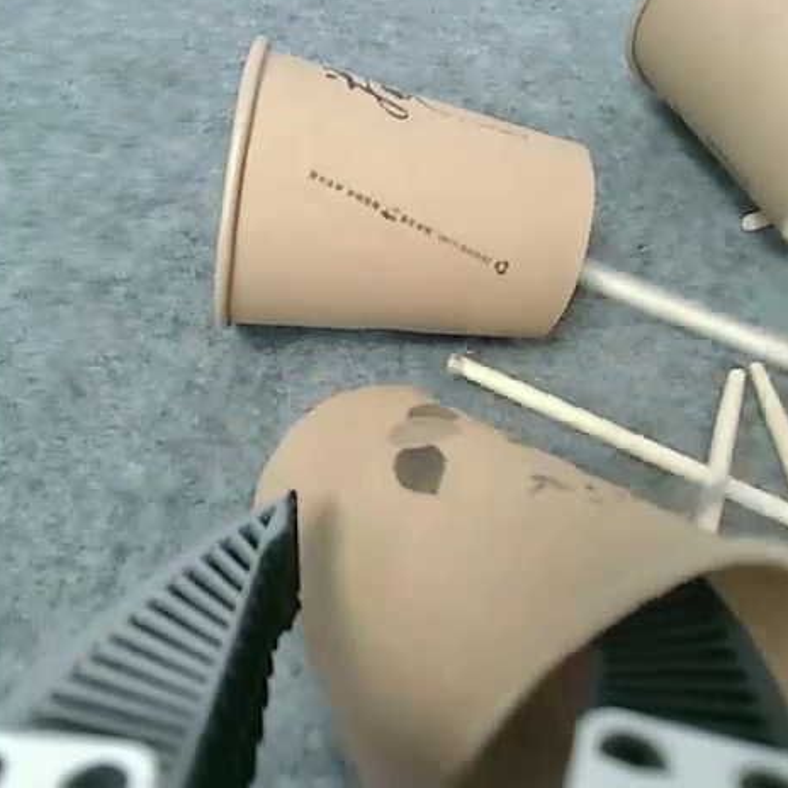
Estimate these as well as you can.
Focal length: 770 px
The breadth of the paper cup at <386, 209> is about 57 millimeters.
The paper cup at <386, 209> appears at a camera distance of 176 millimeters.
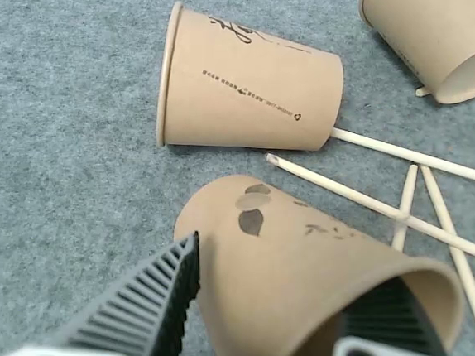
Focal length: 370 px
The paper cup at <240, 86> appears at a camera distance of 174 millimeters.
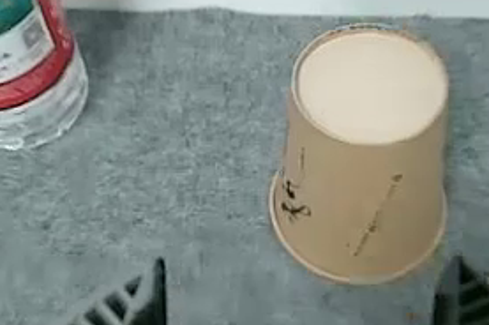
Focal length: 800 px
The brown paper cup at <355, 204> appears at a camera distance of 283 millimeters.
